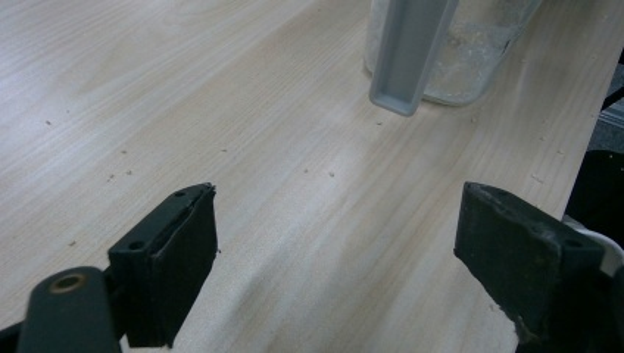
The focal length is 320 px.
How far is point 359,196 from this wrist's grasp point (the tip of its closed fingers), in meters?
0.034

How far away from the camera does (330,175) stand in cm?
15.1

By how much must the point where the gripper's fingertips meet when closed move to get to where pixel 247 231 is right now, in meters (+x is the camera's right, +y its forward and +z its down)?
(-0.037, 0.023, 0.016)

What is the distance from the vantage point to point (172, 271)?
0.222 feet

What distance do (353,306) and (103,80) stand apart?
0.609ft

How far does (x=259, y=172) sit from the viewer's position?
5.98 inches

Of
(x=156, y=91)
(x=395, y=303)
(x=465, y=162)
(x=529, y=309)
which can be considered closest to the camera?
(x=529, y=309)

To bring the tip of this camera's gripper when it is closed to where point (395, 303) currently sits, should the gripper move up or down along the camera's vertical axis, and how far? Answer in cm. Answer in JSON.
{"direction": "down", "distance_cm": 4.1}

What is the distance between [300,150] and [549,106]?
0.141 m

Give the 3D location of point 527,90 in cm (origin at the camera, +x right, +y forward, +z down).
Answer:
(12.4, 18.2, -5.0)

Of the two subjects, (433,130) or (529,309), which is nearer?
(529,309)

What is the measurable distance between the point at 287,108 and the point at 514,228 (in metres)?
0.129

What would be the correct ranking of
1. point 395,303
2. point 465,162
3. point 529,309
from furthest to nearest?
point 465,162, point 395,303, point 529,309

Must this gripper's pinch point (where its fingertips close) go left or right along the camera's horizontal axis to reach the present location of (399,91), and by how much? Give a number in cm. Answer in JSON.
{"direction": "right", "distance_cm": 2.7}

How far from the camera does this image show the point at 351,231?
0.448 ft

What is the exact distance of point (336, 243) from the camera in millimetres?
134

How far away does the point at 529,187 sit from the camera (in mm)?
148

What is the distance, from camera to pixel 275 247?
13.2 centimetres

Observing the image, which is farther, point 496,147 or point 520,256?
point 496,147

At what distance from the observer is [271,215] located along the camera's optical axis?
0.140 metres

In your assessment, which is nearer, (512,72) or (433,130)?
(433,130)

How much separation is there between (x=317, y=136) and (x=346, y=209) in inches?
1.72

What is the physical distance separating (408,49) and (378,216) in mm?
69

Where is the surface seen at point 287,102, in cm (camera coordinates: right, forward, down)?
(-1.4, 17.7, -4.1)

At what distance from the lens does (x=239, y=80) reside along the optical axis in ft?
0.610

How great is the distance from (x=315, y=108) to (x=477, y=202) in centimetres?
10.9

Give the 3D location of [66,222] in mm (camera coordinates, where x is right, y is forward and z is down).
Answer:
(-106, 137, 20)
